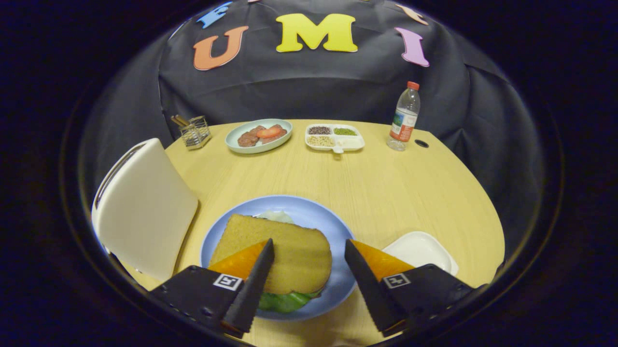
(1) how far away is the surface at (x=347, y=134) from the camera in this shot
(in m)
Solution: ~0.441 metres
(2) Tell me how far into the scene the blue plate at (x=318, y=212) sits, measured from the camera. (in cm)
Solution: ~20.8 centimetres
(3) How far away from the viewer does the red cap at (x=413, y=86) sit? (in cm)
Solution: ~26.4 centimetres
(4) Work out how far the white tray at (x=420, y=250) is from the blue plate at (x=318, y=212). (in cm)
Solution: ~17.0 centimetres
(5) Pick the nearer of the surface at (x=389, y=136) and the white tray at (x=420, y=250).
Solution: the white tray at (x=420, y=250)
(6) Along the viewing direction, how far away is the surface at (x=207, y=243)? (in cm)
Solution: ~15.5 centimetres
